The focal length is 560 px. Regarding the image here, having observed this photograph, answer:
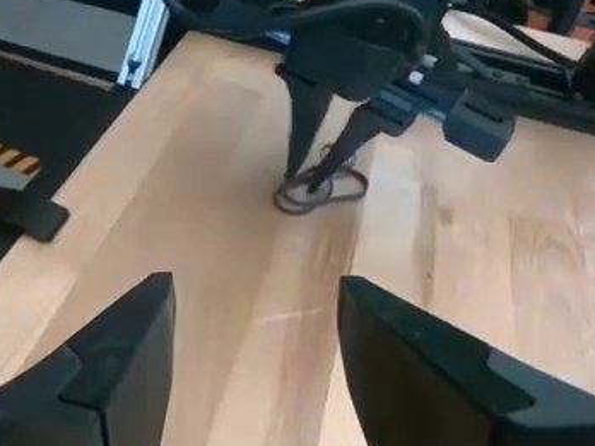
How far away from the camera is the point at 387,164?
412 mm

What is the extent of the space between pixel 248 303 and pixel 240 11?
0.18m

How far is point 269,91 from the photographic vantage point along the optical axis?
1.476 feet

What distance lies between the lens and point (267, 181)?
0.37m

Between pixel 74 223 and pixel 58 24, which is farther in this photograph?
pixel 58 24

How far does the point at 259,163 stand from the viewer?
384mm

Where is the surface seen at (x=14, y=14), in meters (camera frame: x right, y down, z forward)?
(-1.103, -0.818, 1.987)

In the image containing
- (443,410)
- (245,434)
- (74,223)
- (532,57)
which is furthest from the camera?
(532,57)

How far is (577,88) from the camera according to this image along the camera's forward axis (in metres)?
0.50

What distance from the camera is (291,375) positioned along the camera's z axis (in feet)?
0.91

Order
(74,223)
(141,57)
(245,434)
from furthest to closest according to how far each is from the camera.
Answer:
1. (141,57)
2. (74,223)
3. (245,434)

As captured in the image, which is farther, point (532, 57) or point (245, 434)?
point (532, 57)

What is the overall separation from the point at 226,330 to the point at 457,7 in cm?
49.8

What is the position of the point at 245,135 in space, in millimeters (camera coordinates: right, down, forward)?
(-39, -64, 403)

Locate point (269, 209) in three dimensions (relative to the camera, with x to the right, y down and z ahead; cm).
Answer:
(-1.9, -0.9, 35.4)

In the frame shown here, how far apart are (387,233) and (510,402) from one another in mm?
297

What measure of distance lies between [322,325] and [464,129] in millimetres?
130

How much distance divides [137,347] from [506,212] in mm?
368

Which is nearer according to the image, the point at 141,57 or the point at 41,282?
the point at 41,282

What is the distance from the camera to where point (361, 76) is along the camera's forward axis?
0.28 m

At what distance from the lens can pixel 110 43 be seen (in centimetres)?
196.5

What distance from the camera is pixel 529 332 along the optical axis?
1.088 ft

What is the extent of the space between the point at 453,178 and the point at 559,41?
0.25 metres
